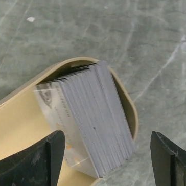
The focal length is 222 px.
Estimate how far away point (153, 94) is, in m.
0.266
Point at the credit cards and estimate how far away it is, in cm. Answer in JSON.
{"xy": [91, 114], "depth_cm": 17.2}
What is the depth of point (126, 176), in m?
0.263
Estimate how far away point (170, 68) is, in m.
0.273
